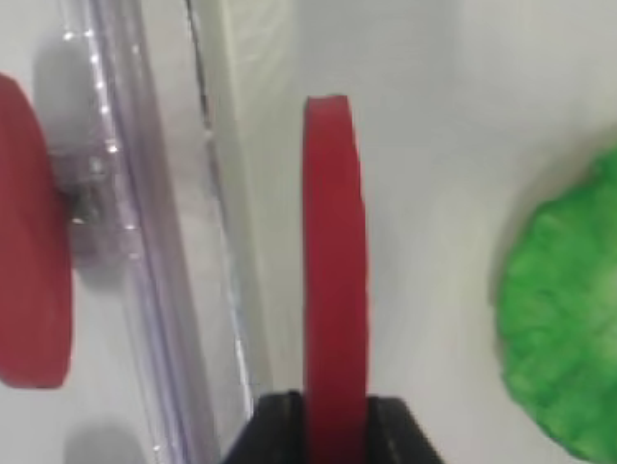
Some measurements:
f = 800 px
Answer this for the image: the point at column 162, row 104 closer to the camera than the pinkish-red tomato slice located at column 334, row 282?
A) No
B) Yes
A)
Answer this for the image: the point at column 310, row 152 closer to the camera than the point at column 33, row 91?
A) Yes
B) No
A)
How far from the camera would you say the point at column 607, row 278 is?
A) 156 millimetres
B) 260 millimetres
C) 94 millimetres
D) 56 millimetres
B)
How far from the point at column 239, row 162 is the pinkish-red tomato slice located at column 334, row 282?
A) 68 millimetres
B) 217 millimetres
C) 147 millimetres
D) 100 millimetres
C)
